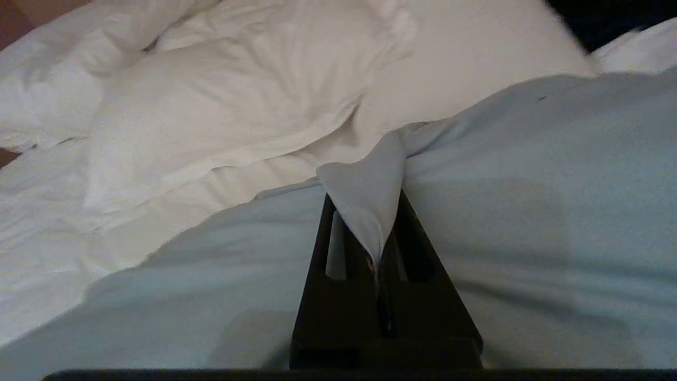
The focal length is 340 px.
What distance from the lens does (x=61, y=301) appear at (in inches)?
22.32

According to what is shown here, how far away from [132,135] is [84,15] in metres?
0.483

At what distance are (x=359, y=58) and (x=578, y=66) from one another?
1.217 ft

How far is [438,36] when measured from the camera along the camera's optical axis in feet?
1.921

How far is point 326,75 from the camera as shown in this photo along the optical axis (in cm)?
64.1

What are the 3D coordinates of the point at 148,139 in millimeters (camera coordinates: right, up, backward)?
(-389, 102, -689)

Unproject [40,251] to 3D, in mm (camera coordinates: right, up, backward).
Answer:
(-599, -121, -677)

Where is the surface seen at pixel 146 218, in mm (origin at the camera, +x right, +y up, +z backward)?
(-386, -55, -677)

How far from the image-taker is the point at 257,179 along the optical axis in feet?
2.192

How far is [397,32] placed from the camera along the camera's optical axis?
0.606 meters

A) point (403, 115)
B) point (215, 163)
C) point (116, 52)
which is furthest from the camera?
point (116, 52)

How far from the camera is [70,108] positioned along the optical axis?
34.51 inches

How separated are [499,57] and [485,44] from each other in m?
0.035

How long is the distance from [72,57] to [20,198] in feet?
1.229

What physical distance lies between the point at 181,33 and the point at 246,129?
18.18 inches

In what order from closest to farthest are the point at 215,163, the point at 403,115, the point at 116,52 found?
the point at 403,115 → the point at 215,163 → the point at 116,52

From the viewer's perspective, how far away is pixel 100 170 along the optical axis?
28.06 inches

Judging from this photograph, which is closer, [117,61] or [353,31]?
[353,31]

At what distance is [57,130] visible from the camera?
2.981 ft

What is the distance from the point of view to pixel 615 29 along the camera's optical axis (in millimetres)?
679

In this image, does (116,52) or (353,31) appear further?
(116,52)

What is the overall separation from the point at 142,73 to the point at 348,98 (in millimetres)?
474

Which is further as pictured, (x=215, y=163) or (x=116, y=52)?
(x=116, y=52)
